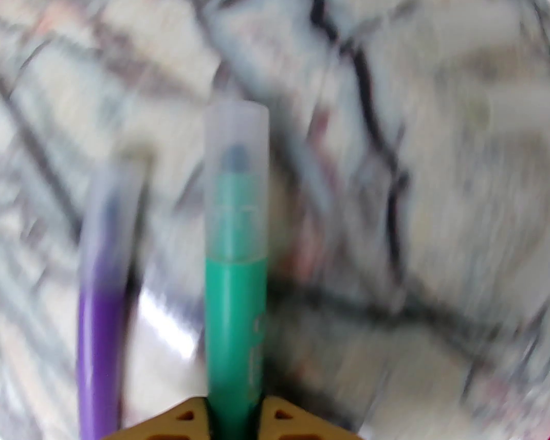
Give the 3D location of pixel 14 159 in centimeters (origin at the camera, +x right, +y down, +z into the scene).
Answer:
(-9.4, -2.2, 9.7)

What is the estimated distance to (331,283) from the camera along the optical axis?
3.62 inches

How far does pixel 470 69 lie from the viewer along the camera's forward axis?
0.083m

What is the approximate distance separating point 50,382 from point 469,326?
0.155 metres

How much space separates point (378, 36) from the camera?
0.276 ft

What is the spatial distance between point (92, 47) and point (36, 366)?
0.125m

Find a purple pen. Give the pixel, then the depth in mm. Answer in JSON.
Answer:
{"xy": [99, 320], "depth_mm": 87}

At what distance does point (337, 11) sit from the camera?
8.4cm

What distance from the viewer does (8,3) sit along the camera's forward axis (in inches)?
3.61

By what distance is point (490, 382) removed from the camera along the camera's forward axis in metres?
0.090

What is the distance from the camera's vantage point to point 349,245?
0.091 m

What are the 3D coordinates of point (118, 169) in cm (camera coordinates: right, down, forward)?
(-4.3, -1.4, 8.9)

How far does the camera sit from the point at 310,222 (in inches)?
3.58

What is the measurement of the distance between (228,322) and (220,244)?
0.059ft

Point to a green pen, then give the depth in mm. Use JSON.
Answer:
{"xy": [235, 320], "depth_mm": 76}

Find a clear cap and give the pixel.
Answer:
[237, 181]

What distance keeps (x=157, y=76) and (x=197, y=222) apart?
0.045 meters
